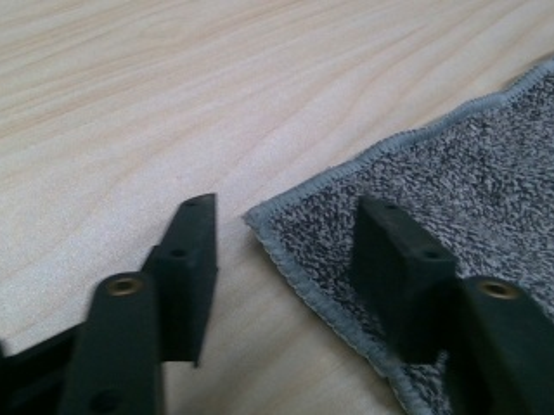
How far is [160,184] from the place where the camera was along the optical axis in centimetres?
12.0

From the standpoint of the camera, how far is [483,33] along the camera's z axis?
0.603 ft

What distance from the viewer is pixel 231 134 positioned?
0.13 m

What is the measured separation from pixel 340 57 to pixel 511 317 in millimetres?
128

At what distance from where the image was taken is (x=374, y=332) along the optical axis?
0.322 ft

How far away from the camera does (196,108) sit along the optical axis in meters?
0.14

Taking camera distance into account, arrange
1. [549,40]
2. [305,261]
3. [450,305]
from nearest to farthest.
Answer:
[450,305] < [305,261] < [549,40]

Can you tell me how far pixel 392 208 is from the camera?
3.55 inches

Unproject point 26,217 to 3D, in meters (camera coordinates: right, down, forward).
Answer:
(-0.075, 0.003, 0.108)

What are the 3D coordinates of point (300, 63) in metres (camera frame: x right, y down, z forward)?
(0.009, -0.060, 0.156)

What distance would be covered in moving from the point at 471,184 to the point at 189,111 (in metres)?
0.10

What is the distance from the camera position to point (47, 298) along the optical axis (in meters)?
0.10

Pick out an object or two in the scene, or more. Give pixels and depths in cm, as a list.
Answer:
- speckled dark-and-light grey terry [513, 173]: 12.7 cm

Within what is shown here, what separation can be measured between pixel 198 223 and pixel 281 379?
0.163 ft

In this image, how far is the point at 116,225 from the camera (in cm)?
11.2

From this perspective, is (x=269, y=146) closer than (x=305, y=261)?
No

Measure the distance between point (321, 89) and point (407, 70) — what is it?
0.04 metres
